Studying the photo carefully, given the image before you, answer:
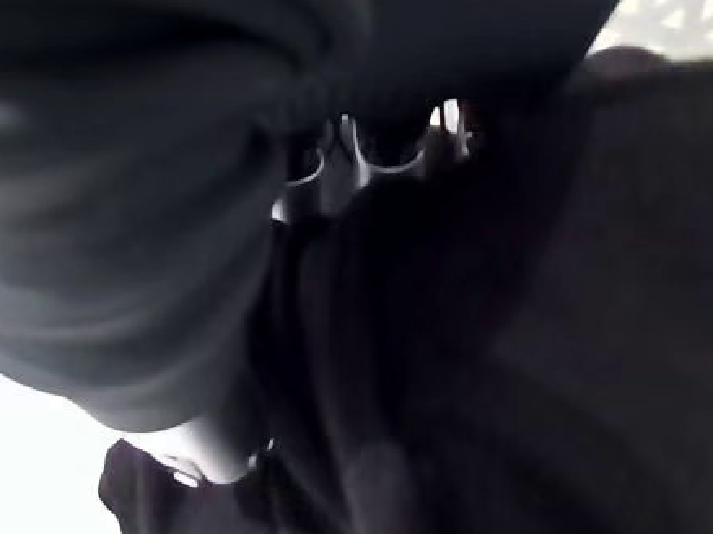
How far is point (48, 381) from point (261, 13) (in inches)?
2.25

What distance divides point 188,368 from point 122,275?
0.070ft

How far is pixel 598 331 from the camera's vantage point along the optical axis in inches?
3.41

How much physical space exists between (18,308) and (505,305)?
0.08m

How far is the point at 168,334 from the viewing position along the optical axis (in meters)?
0.07

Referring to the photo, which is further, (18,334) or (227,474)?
(227,474)

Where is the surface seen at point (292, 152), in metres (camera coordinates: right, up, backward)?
(-0.013, 0.023, -0.106)

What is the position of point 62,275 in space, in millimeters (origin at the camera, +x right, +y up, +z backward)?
(-35, -1, -58)

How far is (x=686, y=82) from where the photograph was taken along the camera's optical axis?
0.10m

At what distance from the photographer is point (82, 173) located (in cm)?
5.1

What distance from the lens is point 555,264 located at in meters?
0.09

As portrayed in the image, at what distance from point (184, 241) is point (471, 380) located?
0.178 feet

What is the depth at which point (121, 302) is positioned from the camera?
63mm

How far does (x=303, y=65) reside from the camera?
2.68 inches

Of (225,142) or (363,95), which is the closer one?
(225,142)

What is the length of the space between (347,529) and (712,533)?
0.05 m

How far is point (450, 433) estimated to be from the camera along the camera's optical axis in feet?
0.29

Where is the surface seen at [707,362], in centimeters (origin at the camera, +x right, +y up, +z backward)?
(4.9, -1.4, -7.9)

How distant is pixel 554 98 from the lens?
0.11m

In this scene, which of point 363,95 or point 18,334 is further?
point 363,95

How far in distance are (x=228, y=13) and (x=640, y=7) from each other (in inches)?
12.69
